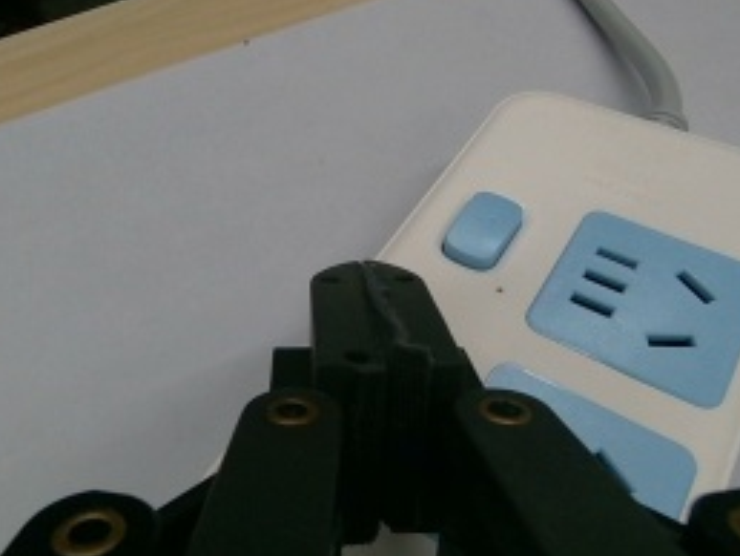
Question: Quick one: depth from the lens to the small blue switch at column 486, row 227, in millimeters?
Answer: The small blue switch at column 486, row 227 lies at roughly 124 millimeters from the camera.

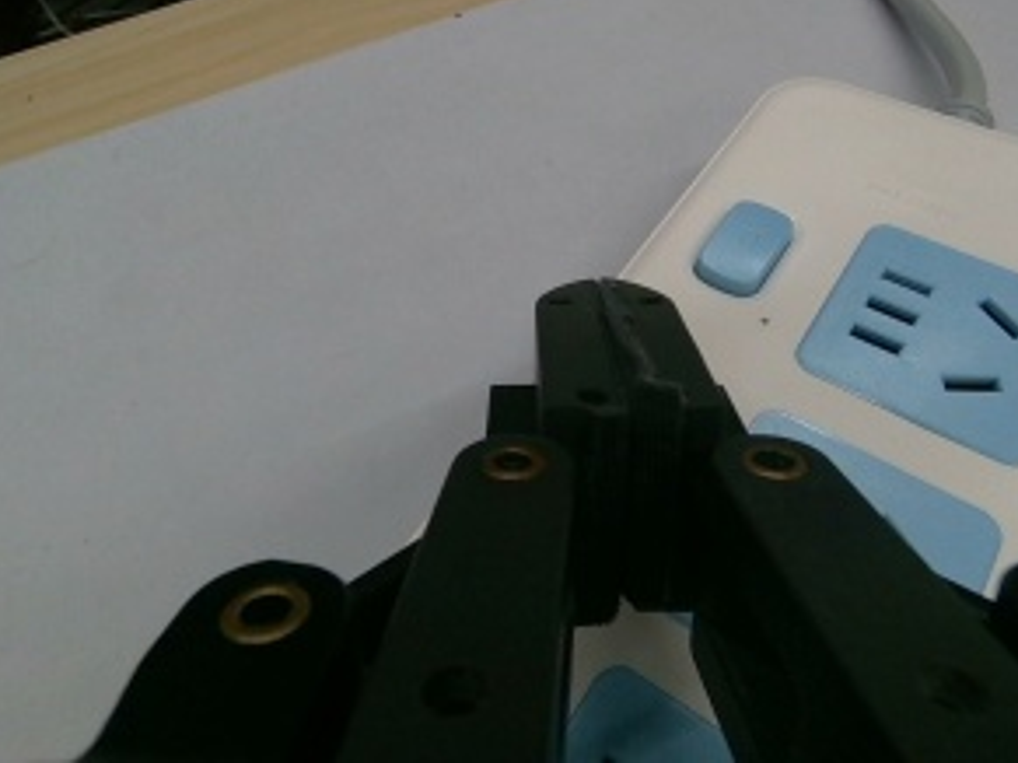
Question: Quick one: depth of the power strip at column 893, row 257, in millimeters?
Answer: The power strip at column 893, row 257 lies at roughly 123 millimeters from the camera.

